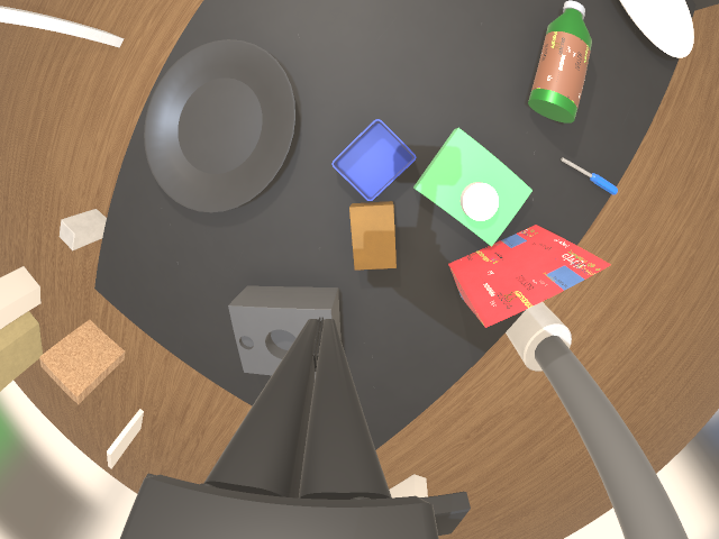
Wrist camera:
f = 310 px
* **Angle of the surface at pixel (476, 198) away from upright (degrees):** 90°
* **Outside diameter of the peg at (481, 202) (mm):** 45 mm
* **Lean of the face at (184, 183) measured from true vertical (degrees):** 64°
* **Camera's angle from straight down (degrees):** 21°
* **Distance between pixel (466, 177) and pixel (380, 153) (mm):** 106 mm
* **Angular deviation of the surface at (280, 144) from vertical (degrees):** 64°
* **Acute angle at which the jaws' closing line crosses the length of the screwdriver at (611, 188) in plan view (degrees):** 17°
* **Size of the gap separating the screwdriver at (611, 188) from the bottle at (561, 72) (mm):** 47 mm
